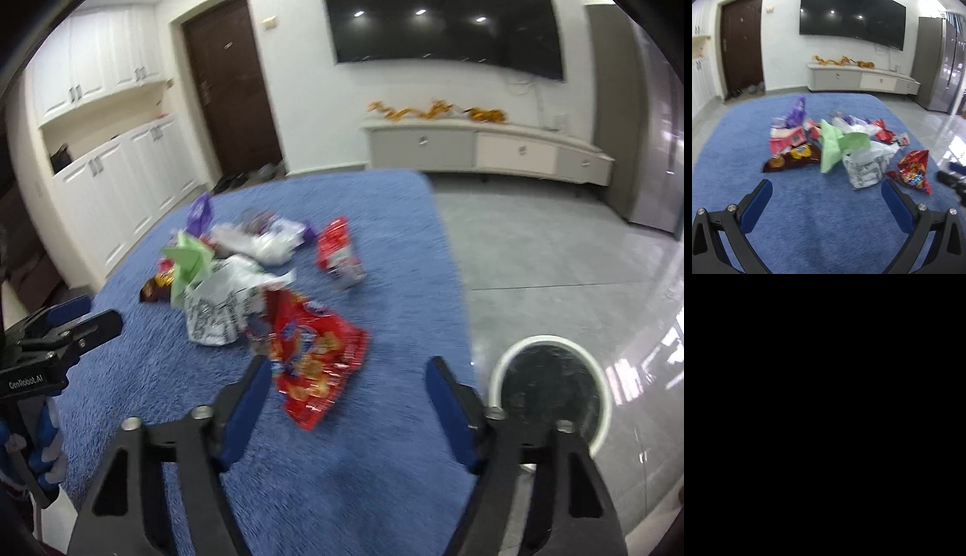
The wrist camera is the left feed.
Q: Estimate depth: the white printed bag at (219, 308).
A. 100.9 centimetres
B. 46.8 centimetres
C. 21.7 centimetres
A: C
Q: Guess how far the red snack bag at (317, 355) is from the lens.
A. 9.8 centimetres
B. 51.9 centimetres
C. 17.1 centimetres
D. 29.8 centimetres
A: C
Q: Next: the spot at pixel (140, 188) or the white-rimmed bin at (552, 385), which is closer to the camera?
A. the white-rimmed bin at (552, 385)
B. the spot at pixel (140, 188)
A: A
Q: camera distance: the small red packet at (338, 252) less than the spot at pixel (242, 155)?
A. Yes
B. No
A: A
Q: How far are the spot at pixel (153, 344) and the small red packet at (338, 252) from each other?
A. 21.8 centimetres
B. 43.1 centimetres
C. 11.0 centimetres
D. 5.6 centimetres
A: A
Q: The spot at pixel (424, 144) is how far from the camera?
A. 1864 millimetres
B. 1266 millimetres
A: B
